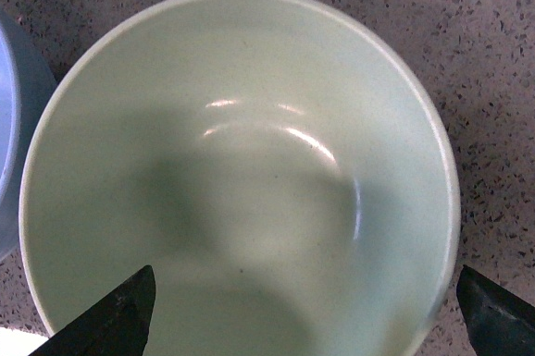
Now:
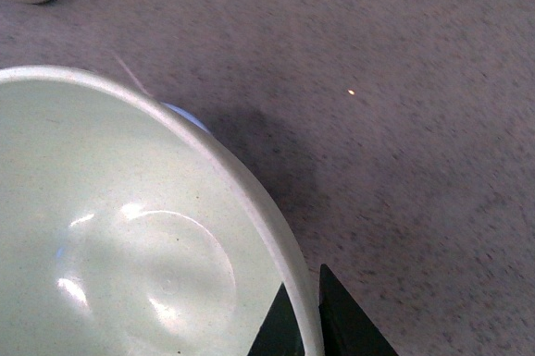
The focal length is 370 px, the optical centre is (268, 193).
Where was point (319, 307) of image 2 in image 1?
on the gripper
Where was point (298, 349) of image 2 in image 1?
on the gripper
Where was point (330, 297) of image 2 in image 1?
on the gripper
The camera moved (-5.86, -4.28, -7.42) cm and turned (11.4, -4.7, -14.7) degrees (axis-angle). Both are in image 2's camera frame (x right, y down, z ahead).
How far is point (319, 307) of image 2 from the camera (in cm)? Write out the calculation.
Match in image 1: it moves with the camera, so can't triangulate
Depth ≈ 8.2 cm
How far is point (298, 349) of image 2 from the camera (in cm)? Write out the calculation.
Match in image 1: it moves with the camera, so can't triangulate
Depth ≈ 6.8 cm
